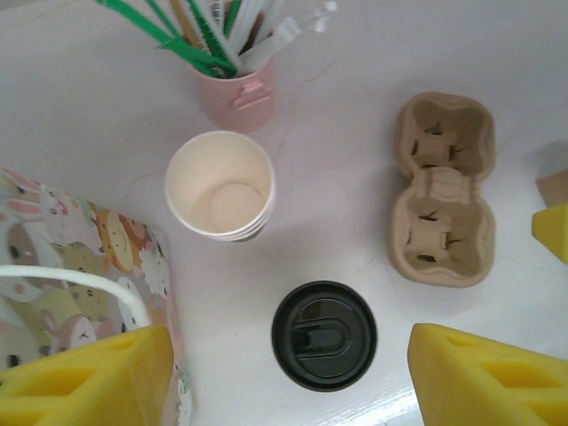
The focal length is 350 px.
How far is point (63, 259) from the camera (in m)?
0.198
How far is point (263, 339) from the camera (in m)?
0.391
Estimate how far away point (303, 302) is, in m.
0.283
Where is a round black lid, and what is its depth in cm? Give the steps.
Position in the image: (324, 330)
Endpoints: (324, 281), (324, 390)
Span in pixels = 390 - 281 = 109 px
Real span ≈ 8.5 cm
Depth = focal length × real span / span in pixels = 350 × 8.5 / 109 = 27.3 cm
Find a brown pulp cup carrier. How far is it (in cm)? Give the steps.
Position in the image: (442, 230)
Endpoints: (439, 285), (451, 95)
Span in pixels = √((451 - 439)² + (285 - 95)²) = 190 px
Real span ≈ 21.0 cm
Depth = focal length × real span / span in pixels = 350 × 21.0 / 190 = 38.7 cm
